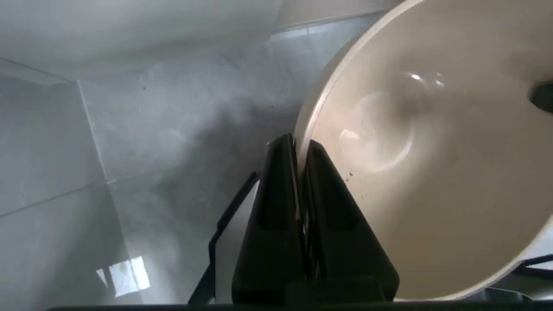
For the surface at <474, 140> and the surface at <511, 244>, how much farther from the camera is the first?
24 millimetres.
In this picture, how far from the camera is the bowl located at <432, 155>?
168 millimetres.
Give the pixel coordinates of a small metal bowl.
Not in frame.
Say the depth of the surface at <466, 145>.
160 millimetres.
